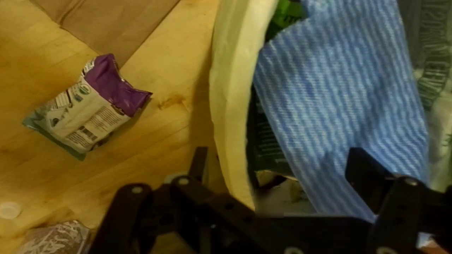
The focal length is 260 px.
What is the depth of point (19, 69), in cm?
31.8
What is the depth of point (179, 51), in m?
0.353
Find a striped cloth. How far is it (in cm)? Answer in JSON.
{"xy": [339, 88], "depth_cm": 18.1}
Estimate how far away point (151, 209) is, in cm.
10.8
